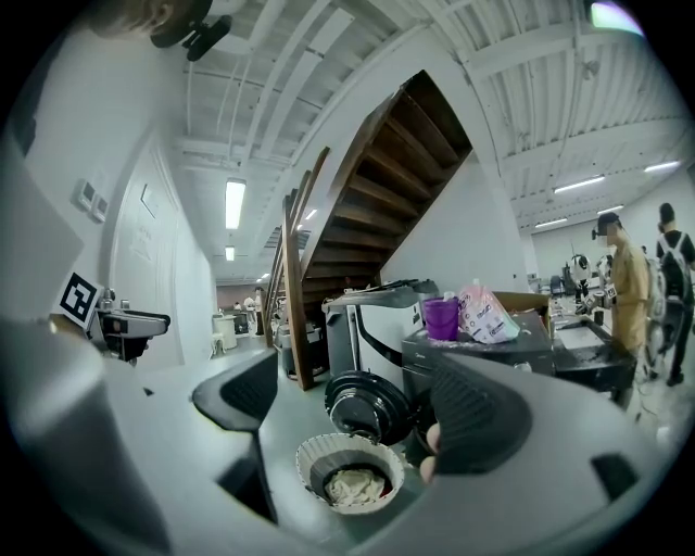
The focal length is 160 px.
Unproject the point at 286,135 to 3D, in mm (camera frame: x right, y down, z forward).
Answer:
(-622, -1308, 1194)

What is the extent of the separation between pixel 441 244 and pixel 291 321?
195.3cm

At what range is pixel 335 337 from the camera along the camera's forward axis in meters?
1.179

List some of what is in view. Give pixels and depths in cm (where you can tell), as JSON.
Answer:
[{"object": "clothes", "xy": [353, 485]}, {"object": "door", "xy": [368, 405], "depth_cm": 62.0}, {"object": "basket", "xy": [315, 452]}]

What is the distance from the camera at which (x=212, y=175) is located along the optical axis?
143.7cm

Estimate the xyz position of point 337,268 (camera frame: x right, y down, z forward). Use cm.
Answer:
(-20.2, -7.9, 213.0)

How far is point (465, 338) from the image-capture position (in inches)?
22.51

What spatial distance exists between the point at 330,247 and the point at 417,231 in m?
1.137

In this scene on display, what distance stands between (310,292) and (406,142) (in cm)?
201.4

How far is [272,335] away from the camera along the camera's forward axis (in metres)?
3.159

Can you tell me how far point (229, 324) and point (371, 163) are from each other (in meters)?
4.456

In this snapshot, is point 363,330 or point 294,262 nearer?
point 363,330

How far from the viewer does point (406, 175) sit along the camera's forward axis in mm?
1401

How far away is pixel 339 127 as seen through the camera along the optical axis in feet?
3.366

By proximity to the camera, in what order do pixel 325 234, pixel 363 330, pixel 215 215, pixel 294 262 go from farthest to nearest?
pixel 215 215 > pixel 294 262 > pixel 325 234 > pixel 363 330

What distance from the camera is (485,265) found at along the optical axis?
149.5cm

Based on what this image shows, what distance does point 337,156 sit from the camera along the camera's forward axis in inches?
51.58

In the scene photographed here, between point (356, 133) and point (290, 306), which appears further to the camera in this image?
point (290, 306)
